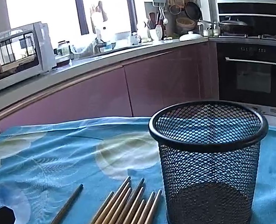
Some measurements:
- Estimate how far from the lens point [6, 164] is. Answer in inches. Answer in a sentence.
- From the lens, point [6, 164] is about 16.2 inches away.
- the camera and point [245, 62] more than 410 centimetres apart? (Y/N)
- N.
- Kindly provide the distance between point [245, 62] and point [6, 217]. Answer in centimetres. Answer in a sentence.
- The actual distance between point [245, 62] and point [6, 217] is close to 237.5 centimetres.
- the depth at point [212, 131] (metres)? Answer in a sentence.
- The range from the camera to point [212, 131] is 0.199 metres.
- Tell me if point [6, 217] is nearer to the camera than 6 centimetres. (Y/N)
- N.
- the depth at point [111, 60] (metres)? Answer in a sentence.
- From where the picture was taken, point [111, 60] is about 1.159 metres away.
